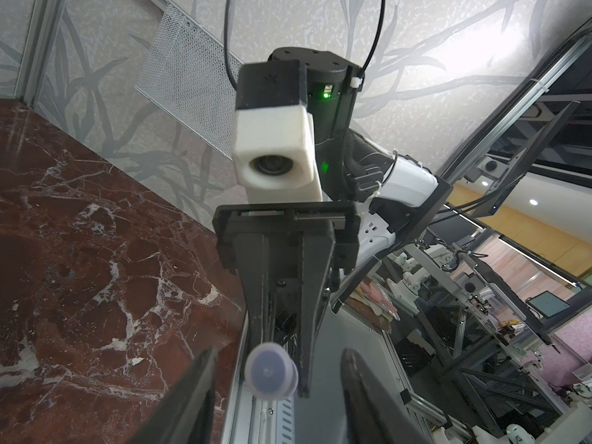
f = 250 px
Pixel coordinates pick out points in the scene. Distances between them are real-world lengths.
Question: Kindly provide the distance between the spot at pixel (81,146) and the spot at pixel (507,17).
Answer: 41.6 inches

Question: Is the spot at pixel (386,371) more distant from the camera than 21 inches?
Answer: Yes

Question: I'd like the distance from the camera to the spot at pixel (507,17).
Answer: 23.9 inches

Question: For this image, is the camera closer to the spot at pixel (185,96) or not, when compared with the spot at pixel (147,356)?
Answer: No

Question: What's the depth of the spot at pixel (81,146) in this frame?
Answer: 23.1 inches

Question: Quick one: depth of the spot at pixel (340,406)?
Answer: 21.1 inches

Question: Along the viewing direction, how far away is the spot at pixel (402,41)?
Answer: 24.2 inches

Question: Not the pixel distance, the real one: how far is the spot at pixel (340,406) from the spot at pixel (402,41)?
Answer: 31.2 inches

